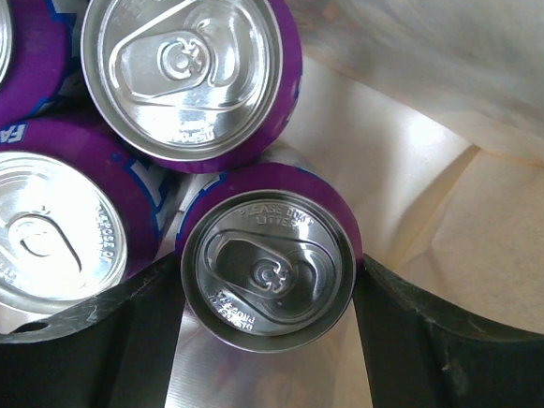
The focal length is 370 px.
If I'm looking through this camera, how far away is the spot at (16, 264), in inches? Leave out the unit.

4.4

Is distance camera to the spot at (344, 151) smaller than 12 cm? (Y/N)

N.

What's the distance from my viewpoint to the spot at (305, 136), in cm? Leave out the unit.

21.6

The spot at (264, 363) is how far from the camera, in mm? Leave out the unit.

146

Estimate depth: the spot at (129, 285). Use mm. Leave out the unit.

104

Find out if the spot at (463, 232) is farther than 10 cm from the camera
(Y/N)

Y.

